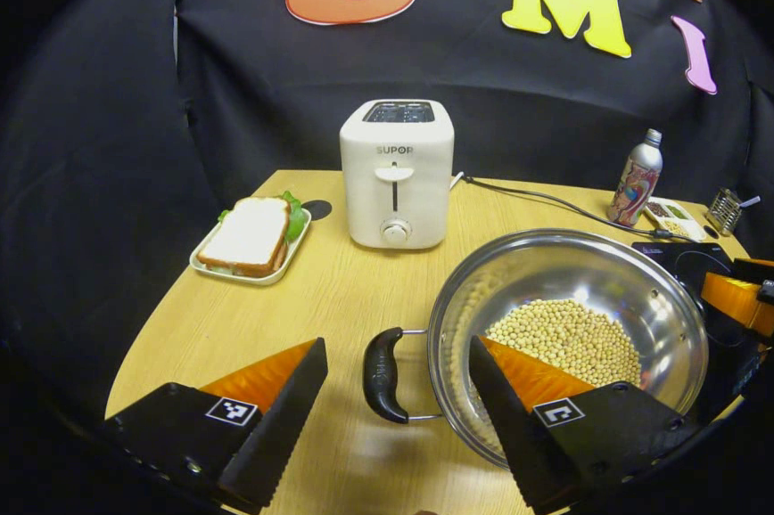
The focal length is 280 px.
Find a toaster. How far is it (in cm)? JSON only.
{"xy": [398, 136], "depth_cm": 25.4}
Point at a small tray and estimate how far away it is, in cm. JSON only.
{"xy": [204, 270], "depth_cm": 26.2}
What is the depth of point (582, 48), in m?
0.41
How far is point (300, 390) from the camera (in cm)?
9.9
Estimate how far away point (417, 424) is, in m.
0.17
